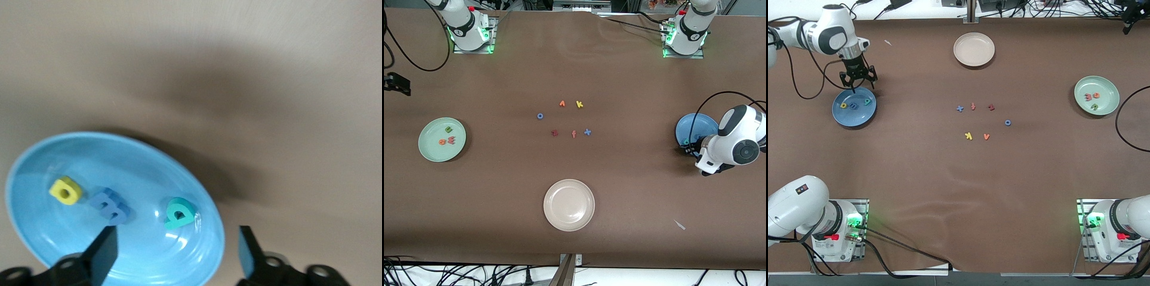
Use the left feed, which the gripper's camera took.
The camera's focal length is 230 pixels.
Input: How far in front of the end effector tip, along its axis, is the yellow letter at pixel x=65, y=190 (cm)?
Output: Approx. 5.7 centimetres.
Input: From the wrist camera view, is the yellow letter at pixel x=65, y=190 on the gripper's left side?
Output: Yes.
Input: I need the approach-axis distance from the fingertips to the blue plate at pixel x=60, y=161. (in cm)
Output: Approx. 4.1 centimetres.
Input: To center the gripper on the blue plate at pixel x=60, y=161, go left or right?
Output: Left.
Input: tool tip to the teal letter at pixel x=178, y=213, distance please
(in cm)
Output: Approx. 4.9 centimetres.
